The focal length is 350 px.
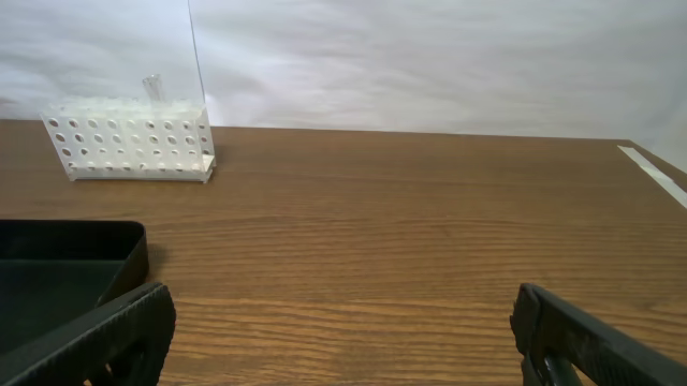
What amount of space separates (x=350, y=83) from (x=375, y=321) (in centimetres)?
41.0

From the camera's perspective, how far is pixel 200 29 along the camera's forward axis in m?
0.536

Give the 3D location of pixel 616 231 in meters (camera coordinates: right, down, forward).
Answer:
(0.324, 0.041, 0.411)

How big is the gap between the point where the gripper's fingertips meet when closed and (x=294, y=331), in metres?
0.202

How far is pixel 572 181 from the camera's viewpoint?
1.665 ft

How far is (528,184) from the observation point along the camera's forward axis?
493 millimetres

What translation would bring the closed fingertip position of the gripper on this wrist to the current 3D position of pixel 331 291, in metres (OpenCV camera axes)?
(-0.010, 0.055, 0.219)

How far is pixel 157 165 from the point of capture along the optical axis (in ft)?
1.474

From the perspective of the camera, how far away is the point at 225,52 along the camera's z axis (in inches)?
21.78

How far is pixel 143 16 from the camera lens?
0.525 m

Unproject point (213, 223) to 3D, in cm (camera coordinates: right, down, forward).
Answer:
(-14.4, 3.0, 39.4)

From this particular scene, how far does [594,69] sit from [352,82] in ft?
1.290

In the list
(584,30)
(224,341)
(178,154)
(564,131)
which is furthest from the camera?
(564,131)

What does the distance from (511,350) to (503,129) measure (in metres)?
0.456

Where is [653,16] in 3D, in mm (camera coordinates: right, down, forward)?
(464, -268, 522)

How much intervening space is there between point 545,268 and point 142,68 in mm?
636

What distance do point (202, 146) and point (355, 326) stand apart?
30.7 centimetres

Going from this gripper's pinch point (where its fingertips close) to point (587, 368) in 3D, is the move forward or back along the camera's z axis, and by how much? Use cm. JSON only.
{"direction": "back", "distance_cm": 3.2}

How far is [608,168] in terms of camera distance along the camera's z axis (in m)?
0.545

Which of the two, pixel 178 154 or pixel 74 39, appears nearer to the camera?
pixel 178 154

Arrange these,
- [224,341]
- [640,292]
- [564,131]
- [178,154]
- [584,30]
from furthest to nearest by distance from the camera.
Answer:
[564,131] > [584,30] > [178,154] > [640,292] > [224,341]

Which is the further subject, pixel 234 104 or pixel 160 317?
pixel 234 104

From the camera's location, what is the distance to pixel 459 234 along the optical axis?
1.294 ft

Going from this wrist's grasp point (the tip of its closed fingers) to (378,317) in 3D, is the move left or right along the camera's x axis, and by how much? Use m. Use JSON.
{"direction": "right", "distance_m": 0.031}

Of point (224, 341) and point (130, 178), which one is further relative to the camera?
point (130, 178)

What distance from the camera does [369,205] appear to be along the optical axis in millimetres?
434

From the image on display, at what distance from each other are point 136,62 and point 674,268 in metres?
0.760
